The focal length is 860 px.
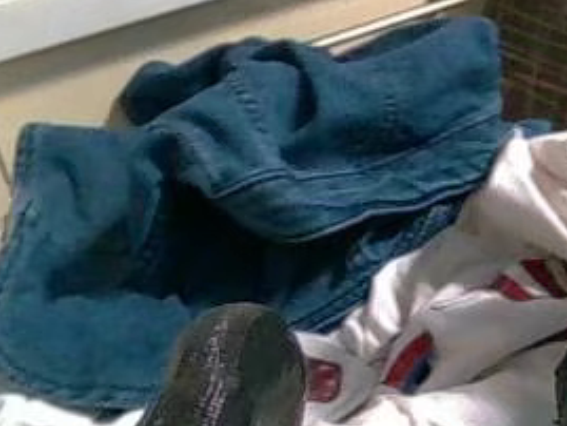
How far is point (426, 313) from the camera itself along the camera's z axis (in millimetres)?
335

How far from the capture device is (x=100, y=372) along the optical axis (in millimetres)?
348

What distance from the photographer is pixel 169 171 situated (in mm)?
385

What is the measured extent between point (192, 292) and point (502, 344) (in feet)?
0.507

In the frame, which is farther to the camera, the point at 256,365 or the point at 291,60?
the point at 291,60

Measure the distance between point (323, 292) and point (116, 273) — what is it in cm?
9.5

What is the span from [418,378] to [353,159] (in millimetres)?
122

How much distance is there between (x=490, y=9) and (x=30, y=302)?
0.407 meters

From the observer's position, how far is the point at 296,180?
0.378 m

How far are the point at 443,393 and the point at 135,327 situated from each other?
14.2 centimetres

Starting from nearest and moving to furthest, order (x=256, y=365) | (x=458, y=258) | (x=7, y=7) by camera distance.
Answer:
(x=256, y=365)
(x=458, y=258)
(x=7, y=7)

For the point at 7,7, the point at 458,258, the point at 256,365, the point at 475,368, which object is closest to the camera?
the point at 256,365

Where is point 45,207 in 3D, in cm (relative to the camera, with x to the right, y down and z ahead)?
(-11.1, -0.2, 41.6)

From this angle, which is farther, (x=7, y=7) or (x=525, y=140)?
(x=7, y=7)

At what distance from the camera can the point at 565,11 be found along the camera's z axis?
1.898ft

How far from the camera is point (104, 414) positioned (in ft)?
1.106

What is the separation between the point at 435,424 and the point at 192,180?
0.150 m

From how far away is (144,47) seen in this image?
22.59 inches

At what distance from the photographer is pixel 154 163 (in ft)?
1.271

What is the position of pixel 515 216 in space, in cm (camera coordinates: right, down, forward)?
(9.8, 0.1, 35.8)

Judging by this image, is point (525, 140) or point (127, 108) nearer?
point (525, 140)

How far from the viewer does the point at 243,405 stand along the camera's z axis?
0.250 ft

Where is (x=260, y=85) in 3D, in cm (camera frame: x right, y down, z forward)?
(-1.0, -5.9, 40.8)
